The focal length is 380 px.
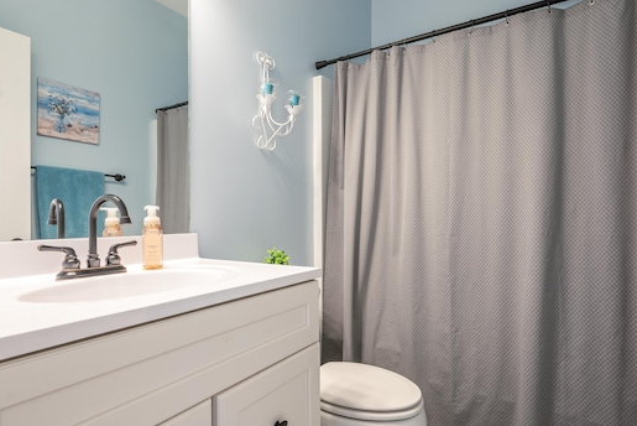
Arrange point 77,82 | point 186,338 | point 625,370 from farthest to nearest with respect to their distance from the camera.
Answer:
point 625,370, point 77,82, point 186,338

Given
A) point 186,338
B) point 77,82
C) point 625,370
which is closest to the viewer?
point 186,338

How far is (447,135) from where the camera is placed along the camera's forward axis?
5.60 ft

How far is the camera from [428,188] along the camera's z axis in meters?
1.73

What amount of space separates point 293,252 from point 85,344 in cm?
124

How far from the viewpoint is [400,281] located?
1.77m

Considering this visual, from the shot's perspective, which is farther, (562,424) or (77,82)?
(562,424)

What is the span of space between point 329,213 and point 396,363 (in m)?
0.79

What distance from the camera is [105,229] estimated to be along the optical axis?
43.5 inches

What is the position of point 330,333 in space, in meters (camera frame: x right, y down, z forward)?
(0.07, 0.62, 1.94)

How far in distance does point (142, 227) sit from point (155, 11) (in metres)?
0.70

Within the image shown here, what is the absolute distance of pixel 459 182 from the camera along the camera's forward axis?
5.46ft

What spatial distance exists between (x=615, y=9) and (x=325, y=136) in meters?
1.24

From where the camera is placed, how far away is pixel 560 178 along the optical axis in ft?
4.87

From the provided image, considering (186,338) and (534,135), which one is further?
(534,135)

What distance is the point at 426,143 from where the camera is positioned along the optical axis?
1.75m

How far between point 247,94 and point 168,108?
1.13ft

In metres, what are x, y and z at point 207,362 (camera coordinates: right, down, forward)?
(-0.21, 0.29, 0.73)

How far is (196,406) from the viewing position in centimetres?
71

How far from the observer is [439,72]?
5.64ft

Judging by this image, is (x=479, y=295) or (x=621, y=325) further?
(x=479, y=295)

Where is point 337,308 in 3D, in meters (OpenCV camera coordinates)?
(0.10, 0.49, 1.93)

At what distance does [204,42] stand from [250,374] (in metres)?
1.13
